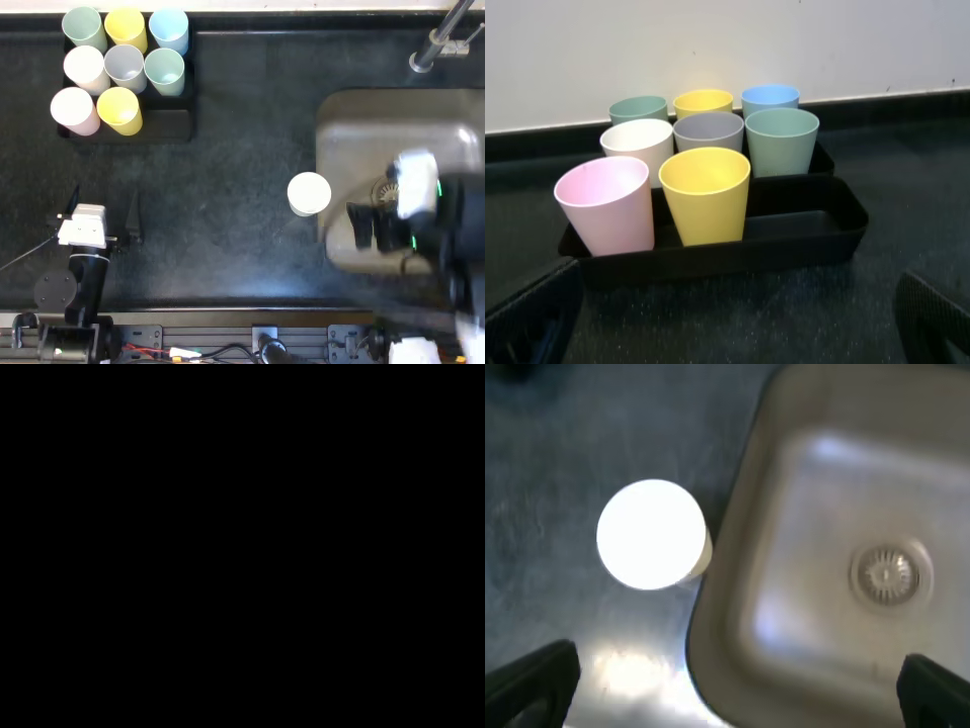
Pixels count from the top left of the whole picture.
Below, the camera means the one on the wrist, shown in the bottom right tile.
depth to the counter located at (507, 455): 345 mm.
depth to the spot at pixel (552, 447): 339 mm.
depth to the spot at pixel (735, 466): 307 mm.
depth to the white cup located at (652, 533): 218 mm.
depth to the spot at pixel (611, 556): 217 mm.
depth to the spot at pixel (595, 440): 333 mm.
